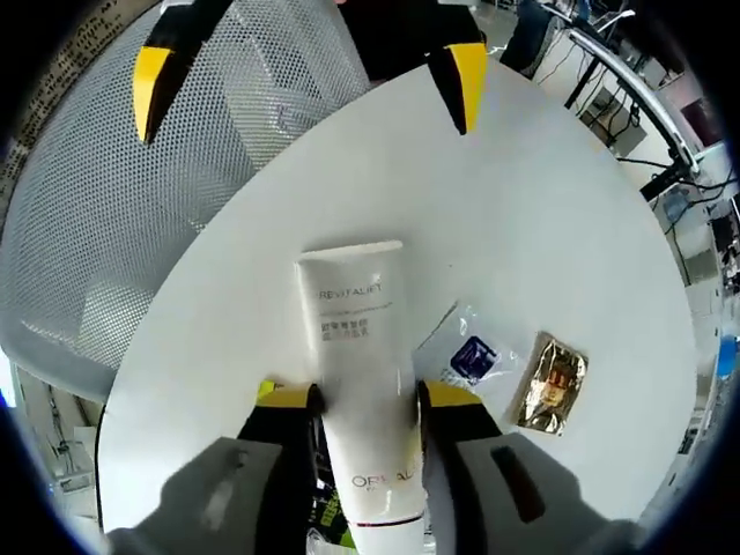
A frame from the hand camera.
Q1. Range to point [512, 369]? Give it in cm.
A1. 12.3 cm

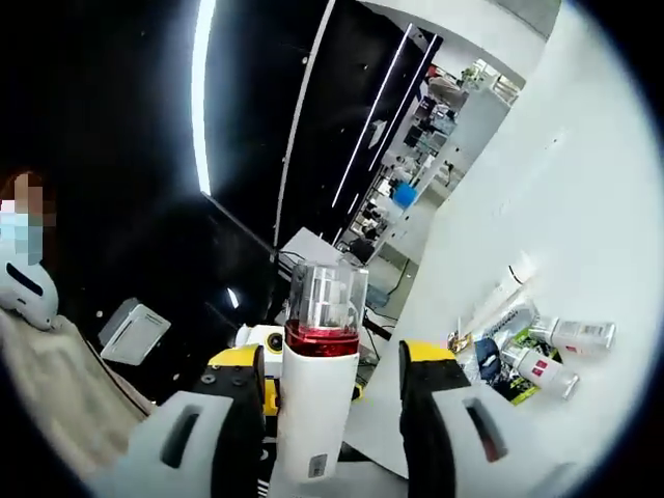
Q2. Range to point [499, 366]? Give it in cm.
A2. 18.9 cm

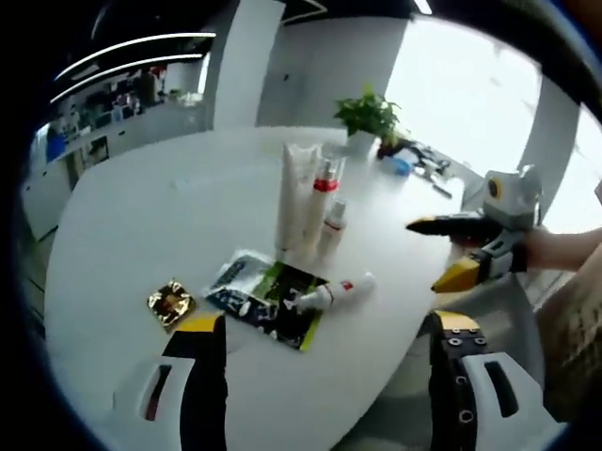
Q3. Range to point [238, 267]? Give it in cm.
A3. 27.9 cm

